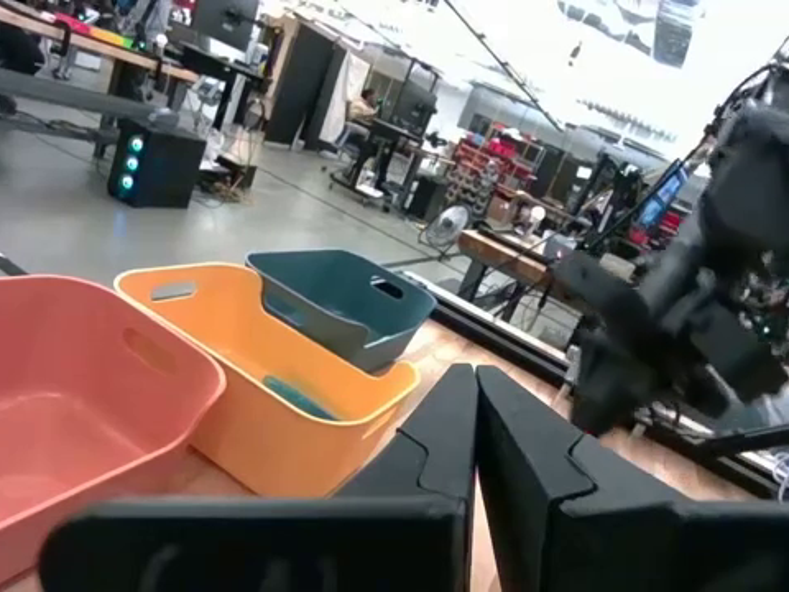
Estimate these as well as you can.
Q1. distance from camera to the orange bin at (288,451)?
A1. 12 inches

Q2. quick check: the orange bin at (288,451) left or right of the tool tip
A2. left

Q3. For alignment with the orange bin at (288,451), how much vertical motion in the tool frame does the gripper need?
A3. down: 5 inches

